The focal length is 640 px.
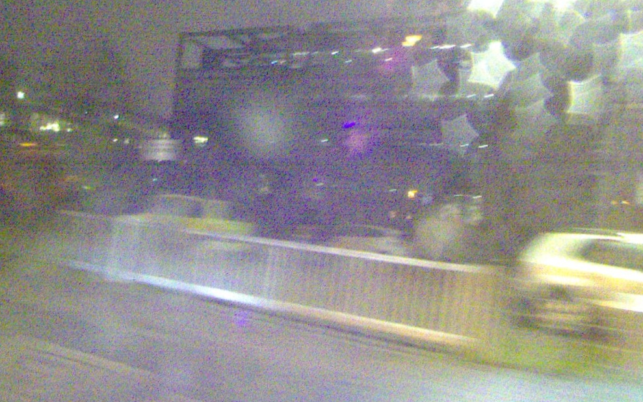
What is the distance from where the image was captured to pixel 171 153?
12.6m

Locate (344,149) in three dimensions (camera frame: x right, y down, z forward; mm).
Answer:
(1675, -3780, 50022)

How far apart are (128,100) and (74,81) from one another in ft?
24.6

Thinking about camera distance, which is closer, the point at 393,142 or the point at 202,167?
the point at 393,142

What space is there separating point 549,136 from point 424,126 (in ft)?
27.7

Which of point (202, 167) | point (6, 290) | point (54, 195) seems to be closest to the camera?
point (6, 290)

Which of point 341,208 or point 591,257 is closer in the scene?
point 591,257

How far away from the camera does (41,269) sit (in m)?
11.2

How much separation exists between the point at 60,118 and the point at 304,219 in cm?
4662

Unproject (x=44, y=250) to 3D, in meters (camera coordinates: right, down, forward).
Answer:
(-5.89, 0.99, 13.17)

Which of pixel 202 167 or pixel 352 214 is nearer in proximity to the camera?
pixel 352 214

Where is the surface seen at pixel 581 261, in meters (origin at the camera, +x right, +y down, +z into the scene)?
(4.14, 0.95, 10.60)

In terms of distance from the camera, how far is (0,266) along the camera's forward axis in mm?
11490

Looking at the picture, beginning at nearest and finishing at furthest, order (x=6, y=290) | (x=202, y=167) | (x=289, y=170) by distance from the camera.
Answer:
1. (x=6, y=290)
2. (x=289, y=170)
3. (x=202, y=167)

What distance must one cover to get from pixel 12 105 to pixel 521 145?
3720 centimetres

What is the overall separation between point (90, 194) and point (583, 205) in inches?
1336

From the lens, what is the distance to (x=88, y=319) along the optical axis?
25.5ft

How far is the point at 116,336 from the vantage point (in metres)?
6.97

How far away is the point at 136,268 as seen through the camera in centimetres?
1096

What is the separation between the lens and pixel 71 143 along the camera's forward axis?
1602 cm

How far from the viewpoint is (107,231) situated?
413 inches

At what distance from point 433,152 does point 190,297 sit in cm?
3805

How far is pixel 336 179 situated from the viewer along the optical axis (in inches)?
1962
